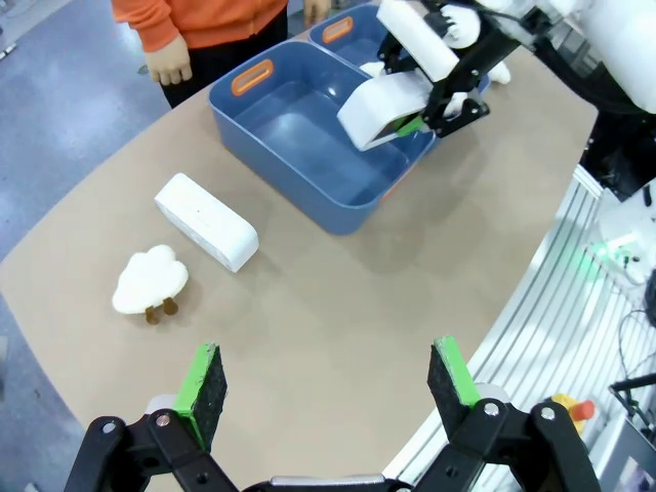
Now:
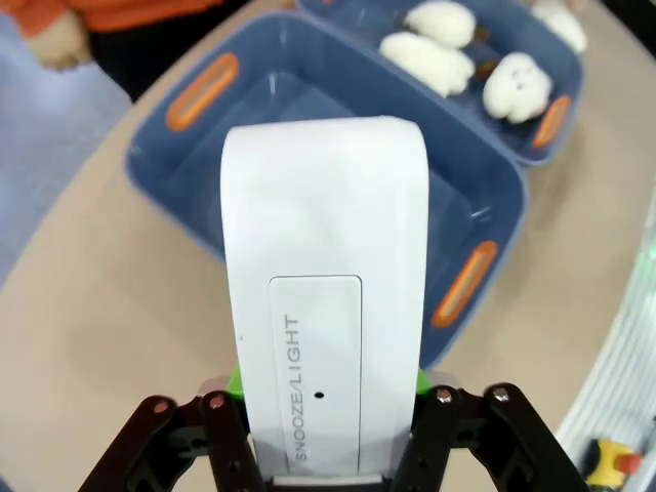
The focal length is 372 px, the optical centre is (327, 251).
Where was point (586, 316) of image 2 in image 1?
[505, 246]
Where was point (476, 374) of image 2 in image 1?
[413, 266]
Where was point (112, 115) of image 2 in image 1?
hidden
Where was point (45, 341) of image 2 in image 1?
[107, 215]
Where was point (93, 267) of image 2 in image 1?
[159, 171]
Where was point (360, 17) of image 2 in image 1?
[349, 58]
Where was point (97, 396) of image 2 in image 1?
[138, 251]
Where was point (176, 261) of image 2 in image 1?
[218, 172]
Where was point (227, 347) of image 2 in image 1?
hidden
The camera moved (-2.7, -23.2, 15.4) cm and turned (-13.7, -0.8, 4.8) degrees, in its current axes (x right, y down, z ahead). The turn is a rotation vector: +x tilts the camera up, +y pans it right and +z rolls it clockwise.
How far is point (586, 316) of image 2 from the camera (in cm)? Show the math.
In image 1: (505, 246)
Lens distortion: too large to triangulate
Depth by eye ≈ 35.7 cm
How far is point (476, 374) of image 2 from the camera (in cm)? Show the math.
In image 1: (413, 266)
Lens distortion: too large to triangulate
Depth by eye ≈ 33.6 cm
